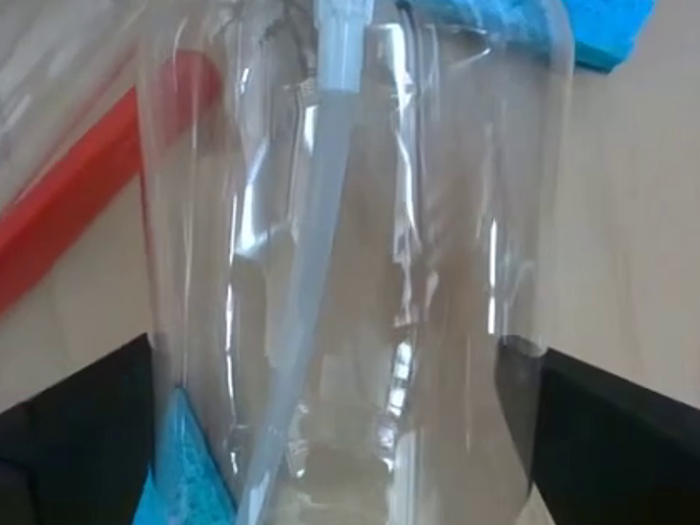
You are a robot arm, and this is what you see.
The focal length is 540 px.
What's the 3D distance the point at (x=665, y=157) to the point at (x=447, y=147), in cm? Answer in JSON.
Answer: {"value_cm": 6.9}
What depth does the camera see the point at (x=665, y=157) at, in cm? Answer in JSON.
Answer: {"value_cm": 18.1}
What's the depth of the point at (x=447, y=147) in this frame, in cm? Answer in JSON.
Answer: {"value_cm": 17.2}
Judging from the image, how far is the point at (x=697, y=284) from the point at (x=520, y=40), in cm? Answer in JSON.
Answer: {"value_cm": 9.6}
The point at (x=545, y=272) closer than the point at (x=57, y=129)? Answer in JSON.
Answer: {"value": false}
